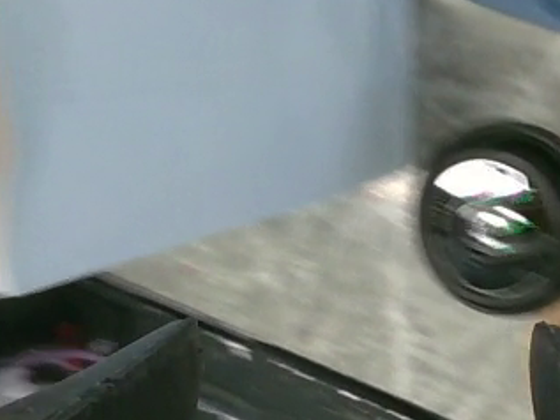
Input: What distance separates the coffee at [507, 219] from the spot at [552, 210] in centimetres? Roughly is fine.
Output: 2
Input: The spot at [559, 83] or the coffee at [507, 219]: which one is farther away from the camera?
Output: spot at [559, 83]
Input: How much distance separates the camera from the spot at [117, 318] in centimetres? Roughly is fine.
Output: 60
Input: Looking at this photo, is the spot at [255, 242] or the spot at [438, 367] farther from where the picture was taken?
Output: spot at [255, 242]
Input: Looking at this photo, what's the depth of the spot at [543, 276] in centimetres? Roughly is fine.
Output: 28
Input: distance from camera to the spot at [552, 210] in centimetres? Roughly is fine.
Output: 27
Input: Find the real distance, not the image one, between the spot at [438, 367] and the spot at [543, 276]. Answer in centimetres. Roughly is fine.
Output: 17
